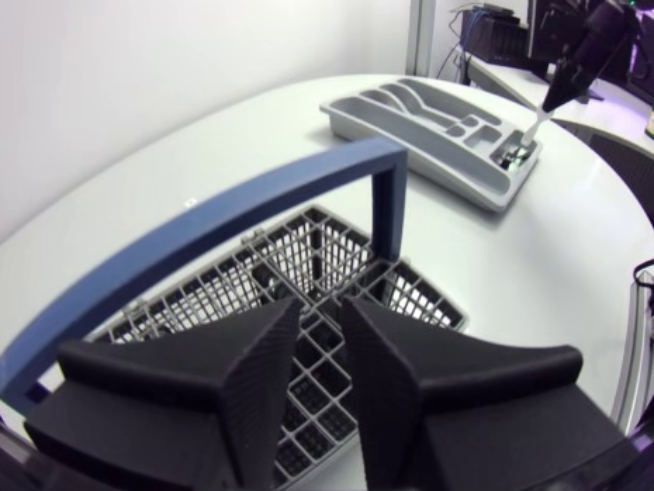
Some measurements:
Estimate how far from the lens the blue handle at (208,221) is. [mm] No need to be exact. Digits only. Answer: 95
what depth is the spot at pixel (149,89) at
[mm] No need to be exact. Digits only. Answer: 526
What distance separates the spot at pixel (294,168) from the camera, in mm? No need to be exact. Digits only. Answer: 118
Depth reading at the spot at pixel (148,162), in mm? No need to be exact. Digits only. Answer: 531
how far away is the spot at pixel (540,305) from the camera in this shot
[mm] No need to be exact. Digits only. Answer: 309
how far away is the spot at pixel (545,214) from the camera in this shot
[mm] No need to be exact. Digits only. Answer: 413
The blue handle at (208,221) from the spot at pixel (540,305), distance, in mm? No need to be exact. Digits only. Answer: 367
